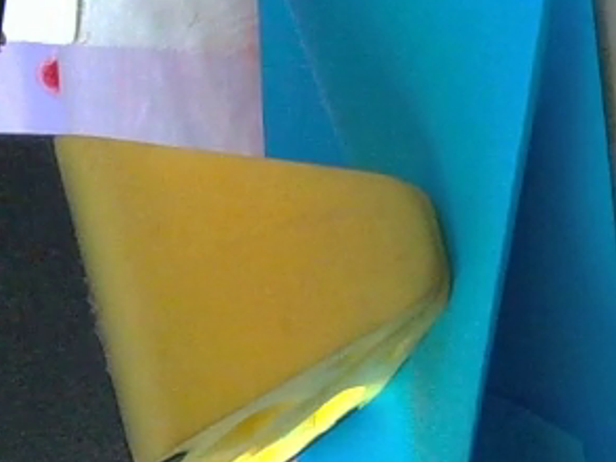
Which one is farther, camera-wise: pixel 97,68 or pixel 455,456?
Pixel 97,68 is further away.

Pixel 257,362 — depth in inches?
It's about 3.3 inches away.

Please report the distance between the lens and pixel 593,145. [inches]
Somewhere near 3.0 inches.

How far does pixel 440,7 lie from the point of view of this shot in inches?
Looks like 3.7 inches.

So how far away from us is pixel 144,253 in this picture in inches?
Its depth is about 3.3 inches.

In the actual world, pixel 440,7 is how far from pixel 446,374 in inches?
Close to 1.7 inches.

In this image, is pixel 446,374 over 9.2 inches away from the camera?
no

